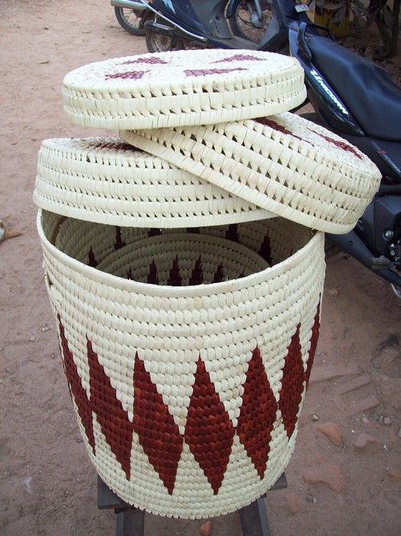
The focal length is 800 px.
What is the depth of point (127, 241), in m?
1.709
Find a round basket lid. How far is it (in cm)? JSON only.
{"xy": [274, 166], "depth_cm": 112.1}
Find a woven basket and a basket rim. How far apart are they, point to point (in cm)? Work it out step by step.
Woven basket: pixel (187, 355), depth ≈ 116.2 cm
Basket rim: pixel (183, 288), depth ≈ 110.8 cm
Difference across the image ≈ 9.8 cm
Depth difference = 116.2 − 110.8 = 5.4 cm
Straight-line distance = √(difference across the image² + depth difference²) = √(9.8² + 5.4²) = 11.2 cm
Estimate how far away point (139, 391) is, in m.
1.210
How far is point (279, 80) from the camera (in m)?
1.147
